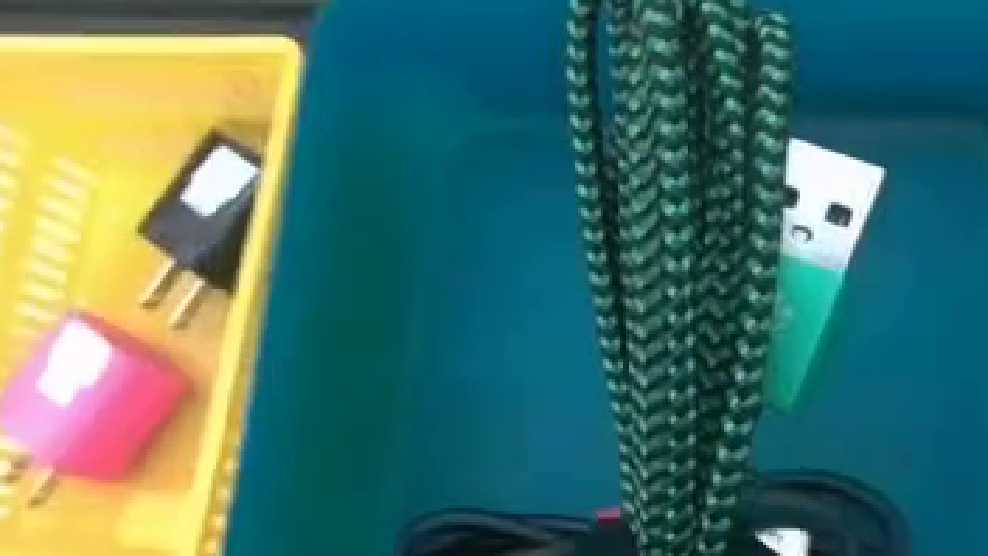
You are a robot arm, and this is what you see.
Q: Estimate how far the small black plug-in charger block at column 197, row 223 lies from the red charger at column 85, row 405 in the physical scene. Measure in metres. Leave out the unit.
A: 0.060
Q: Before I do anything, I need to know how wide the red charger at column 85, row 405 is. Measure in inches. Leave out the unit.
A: 1.6
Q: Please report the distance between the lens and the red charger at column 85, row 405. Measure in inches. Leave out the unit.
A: 10.1
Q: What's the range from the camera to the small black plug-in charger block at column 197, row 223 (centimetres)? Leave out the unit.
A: 26.4
